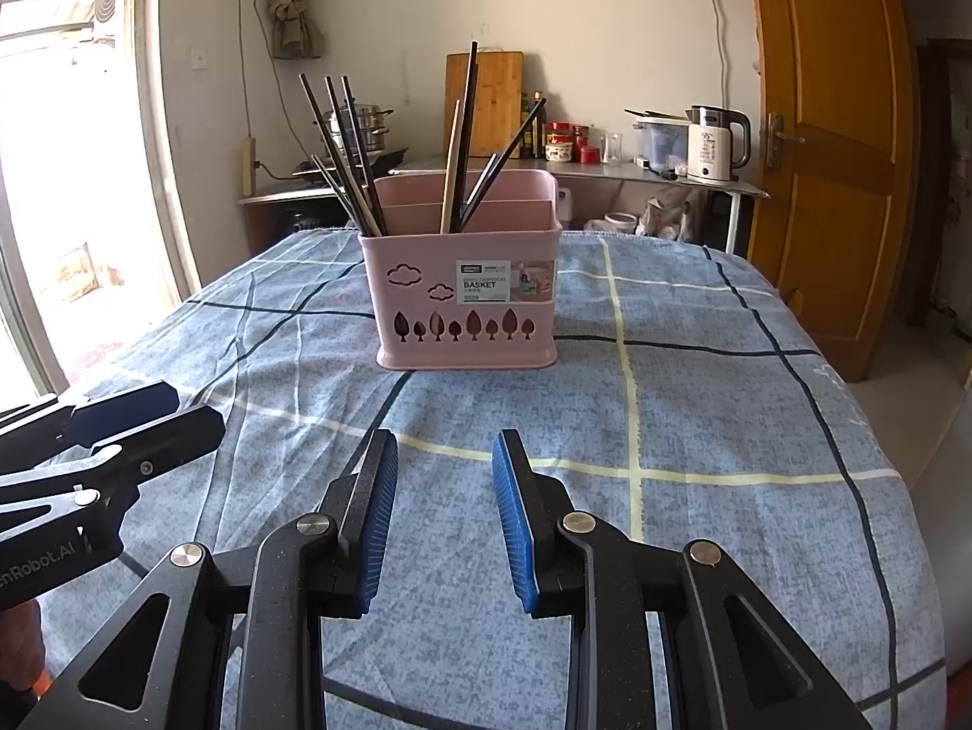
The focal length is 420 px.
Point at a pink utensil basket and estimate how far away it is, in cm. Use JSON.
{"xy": [469, 299], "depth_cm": 31.0}
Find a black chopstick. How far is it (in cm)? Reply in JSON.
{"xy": [484, 180], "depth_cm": 26.8}
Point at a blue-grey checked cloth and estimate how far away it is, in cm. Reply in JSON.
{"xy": [686, 414], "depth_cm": 24.9}
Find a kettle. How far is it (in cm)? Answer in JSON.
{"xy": [710, 124], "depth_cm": 93.5}
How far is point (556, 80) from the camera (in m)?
1.369
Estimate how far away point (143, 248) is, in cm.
131.3
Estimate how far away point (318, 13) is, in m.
1.427
